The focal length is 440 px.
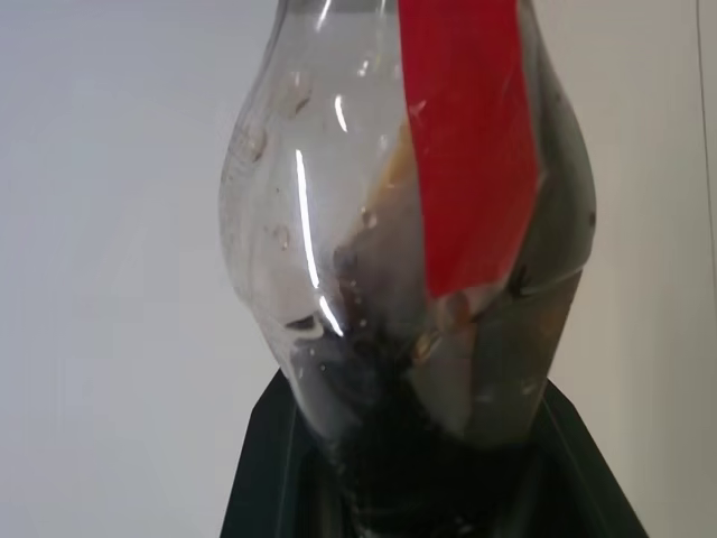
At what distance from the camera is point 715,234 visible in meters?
0.211

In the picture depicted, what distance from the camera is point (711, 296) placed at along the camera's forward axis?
206mm

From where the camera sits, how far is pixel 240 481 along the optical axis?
6.0 centimetres

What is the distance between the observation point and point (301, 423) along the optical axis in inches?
2.57

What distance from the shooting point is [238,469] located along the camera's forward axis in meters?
0.062

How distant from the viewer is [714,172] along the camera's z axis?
220mm

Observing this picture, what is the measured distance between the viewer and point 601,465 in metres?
0.064

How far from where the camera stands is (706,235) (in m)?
0.215

